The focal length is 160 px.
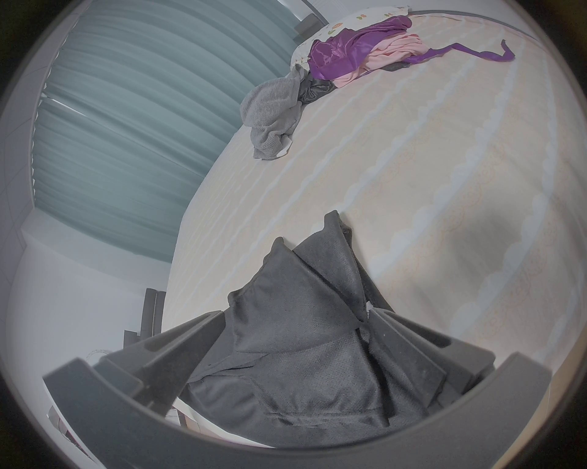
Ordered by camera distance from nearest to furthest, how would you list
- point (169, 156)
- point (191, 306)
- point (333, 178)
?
point (333, 178), point (191, 306), point (169, 156)

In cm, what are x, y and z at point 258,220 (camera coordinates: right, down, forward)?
(-6.4, -2.5, 28.6)

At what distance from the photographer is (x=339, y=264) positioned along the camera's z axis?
0.14m

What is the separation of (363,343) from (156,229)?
2425mm

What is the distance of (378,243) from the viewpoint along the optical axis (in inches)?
5.23

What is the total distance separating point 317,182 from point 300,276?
0.13 metres

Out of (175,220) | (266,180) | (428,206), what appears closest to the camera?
(428,206)

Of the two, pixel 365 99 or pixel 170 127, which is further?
pixel 170 127

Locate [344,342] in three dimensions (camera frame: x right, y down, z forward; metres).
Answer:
(0.041, 0.085, 0.107)

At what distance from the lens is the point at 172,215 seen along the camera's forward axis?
1.65m

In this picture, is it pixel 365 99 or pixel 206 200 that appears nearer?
pixel 365 99

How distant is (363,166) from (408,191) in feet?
0.21

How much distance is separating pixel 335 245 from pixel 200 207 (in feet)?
2.69

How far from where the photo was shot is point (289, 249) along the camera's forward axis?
0.19 metres

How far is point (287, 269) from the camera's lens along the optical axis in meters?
0.18

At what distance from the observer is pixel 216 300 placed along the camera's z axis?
298mm

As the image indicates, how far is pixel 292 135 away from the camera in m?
0.33

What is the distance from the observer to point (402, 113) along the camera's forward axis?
0.491 feet

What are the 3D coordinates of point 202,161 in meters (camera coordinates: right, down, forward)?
(-0.883, -0.719, 1.338)

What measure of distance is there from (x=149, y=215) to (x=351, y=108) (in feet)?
7.39

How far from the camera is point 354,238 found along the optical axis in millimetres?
151

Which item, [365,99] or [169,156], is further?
[169,156]

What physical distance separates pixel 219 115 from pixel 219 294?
150.2cm
